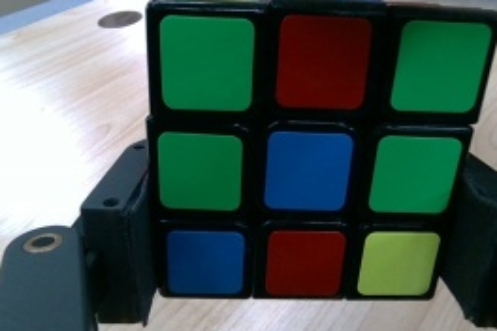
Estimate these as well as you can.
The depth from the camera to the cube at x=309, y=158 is 7.9cm.
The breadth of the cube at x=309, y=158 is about 6.1cm.
